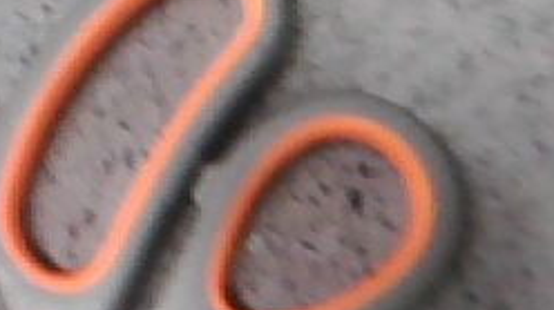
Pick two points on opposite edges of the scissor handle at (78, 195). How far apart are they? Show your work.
Real span ≈ 3.2 cm
Edges: (0, 152), (160, 241)
Apparent span = √((160 - 0)² + (241 - 152)²) = 183 px
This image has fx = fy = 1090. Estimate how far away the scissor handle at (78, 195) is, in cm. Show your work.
Depth = focal length × real span / apparent span = 1090 × 3.2 / 183 = 19.1 cm
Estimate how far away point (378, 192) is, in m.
0.198
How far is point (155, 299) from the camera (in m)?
0.191
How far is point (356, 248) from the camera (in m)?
0.198
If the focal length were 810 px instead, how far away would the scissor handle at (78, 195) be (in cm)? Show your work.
Depth = focal length × real span / apparent span = 810 × 3.2 / 183 = 14.2 cm
